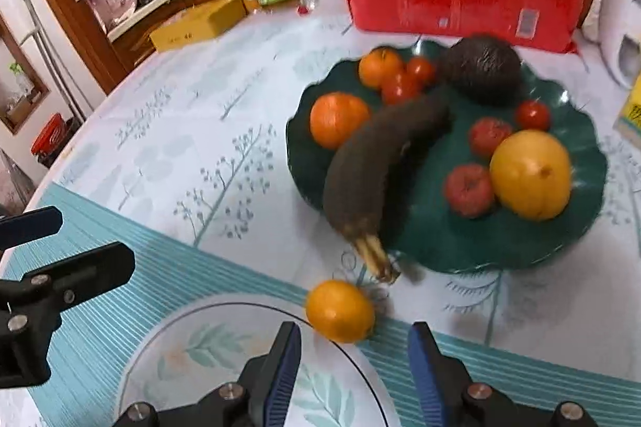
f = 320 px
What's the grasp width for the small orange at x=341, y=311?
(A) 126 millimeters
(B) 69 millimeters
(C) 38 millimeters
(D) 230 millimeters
(C) 38 millimeters
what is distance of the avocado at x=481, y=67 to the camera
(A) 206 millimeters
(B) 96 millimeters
(A) 206 millimeters
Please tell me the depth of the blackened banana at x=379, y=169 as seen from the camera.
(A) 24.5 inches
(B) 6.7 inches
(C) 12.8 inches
(B) 6.7 inches
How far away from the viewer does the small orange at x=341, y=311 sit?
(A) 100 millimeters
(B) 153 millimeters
(B) 153 millimeters
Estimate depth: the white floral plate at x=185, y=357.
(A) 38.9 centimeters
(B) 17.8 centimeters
(B) 17.8 centimeters
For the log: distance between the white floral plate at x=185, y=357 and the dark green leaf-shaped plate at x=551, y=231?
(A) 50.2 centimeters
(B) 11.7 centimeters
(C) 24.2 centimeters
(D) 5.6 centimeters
(C) 24.2 centimeters
